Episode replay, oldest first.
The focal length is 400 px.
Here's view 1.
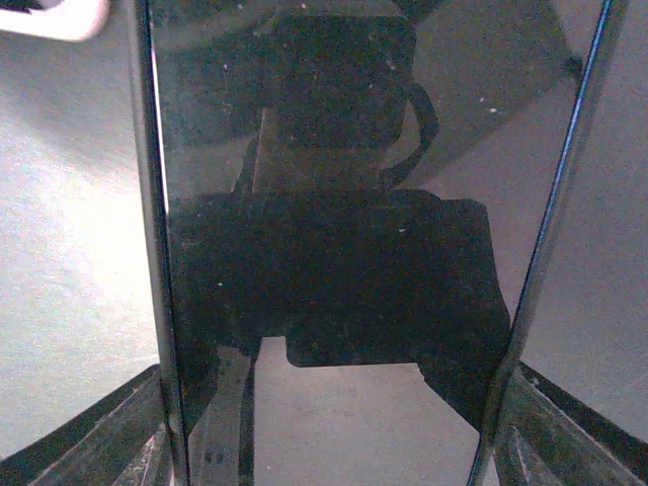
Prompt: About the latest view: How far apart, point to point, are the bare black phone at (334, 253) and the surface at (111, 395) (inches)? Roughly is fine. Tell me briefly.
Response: ~2 in

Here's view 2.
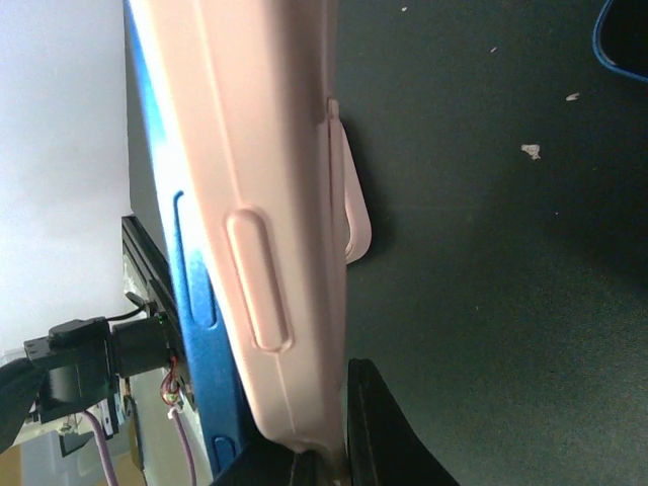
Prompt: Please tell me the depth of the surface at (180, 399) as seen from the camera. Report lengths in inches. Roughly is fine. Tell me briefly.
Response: Close to 19 in.

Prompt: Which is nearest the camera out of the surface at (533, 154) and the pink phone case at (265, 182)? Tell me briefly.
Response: Looks like the pink phone case at (265, 182).

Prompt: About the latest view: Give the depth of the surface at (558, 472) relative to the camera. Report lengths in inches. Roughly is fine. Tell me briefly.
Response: Somewhere near 5 in.

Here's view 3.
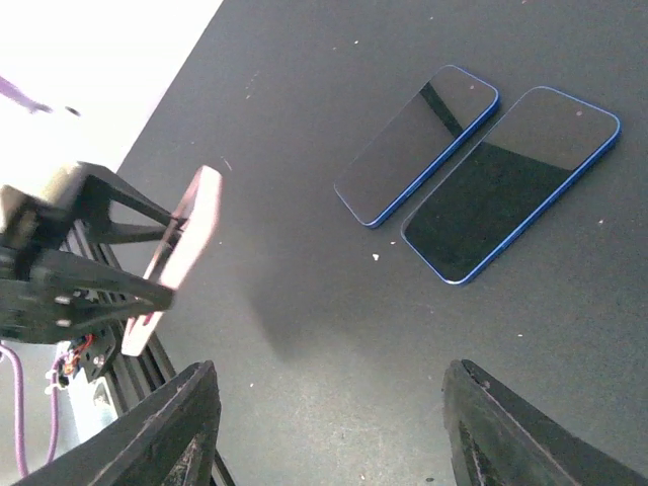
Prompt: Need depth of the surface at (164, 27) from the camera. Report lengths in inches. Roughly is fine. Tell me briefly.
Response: Approximately 29 in.

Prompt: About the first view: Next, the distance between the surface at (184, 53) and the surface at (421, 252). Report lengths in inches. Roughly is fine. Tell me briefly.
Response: 2 in

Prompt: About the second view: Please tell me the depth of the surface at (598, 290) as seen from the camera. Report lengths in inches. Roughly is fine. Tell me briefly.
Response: Estimated at 4 in.

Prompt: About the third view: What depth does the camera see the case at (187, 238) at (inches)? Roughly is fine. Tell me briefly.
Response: Roughly 10 in.

